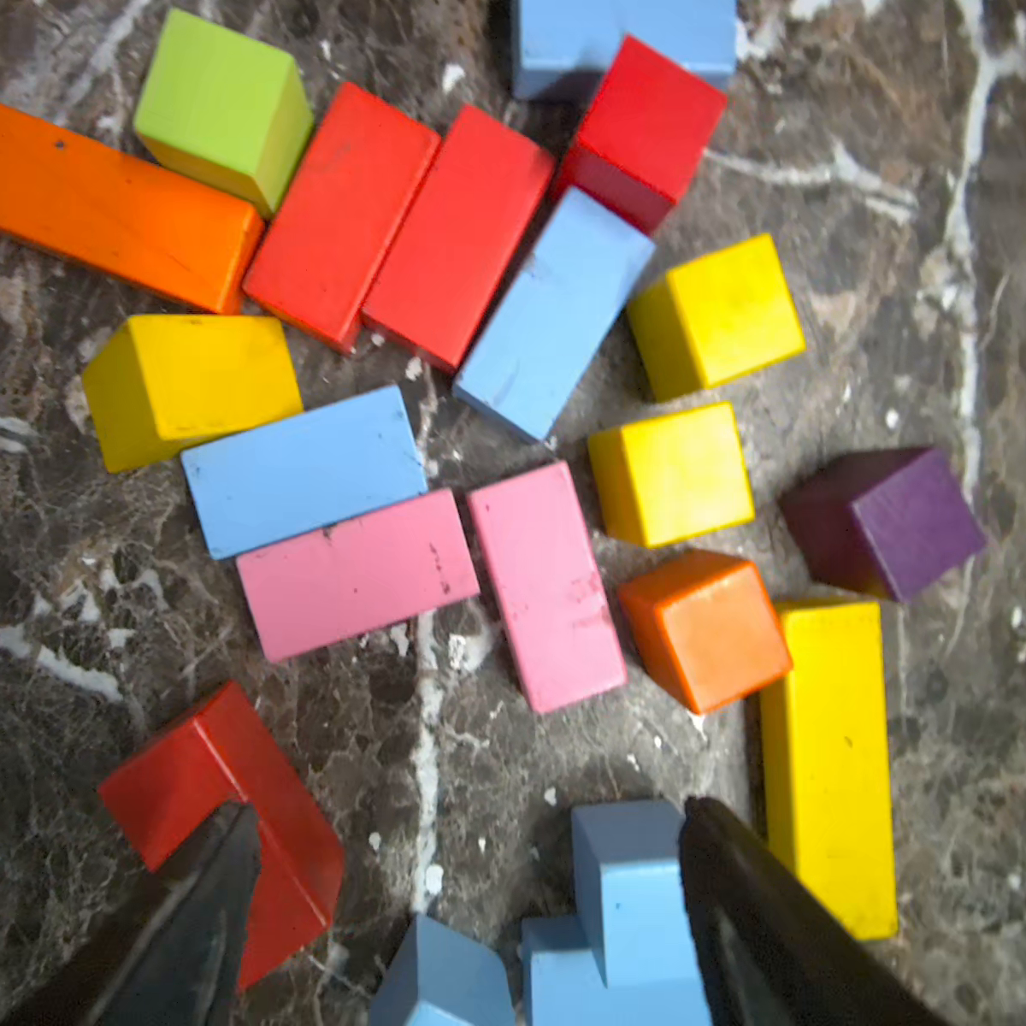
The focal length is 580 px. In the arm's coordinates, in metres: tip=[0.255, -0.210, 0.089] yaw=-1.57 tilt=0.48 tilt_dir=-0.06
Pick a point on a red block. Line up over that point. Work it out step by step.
Red block: pixel (229, 781)
Going straight down, the gripper lands at: (450, 684)
Gap right in the picture ≈ -0.053 m
Gap up in the picture ≈ -0.013 m
Picture right, in the arm's axes = (cos(yaw), sin(yaw)) = (cos(-1.57), sin(-1.57)) = (0.001, -1.000)
Picture up, in the arm's axes = (-sin(yaw), cos(yaw)) = (1.000, 0.001)
Move = gap right × picture right + gap up × picture up = -0.053 × (0.001, -1.000) + (-0.013) × (1.000, 0.001) = (-0.013, 0.053) m
Goal = tip + move = (0.255, -0.210) + (-0.013, 0.053) = (0.242, -0.157) m
Distance to move = √((-0.013)² + 0.053²) = 0.055 m
Lined up to begin with (within 0.02 m)? 0.055 ≥ 0.02, so no
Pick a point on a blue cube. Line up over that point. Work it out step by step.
Blue cube: pixel (444, 974)
Going straight down, the gripper lands at: (450, 684)
Gap right in the picture ≈ -0.002 m
Gap up in the picture ≈ -0.067 m
Picture right, in the arm's axes = (cos(yaw), sin(yaw)) = (cos(-1.57), sin(-1.57)) = (0.001, -1.000)
Picture up, in the arm's axes = (-sin(yaw), cos(yaw)) = (1.000, 0.001)
Move = gap right × picture right + gap up × picture up = -0.002 × (0.001, -1.000) + (-0.067) × (1.000, 0.001) = (-0.067, 0.002) m
Goal = tip + move = (0.255, -0.210) + (-0.067, 0.002) = (0.188, -0.208) m
Distance to move = √((-0.067)² + 0.002²) = 0.067 m
Lined up to begin with (within 0.02 m)? 0.067 ≥ 0.02, so no
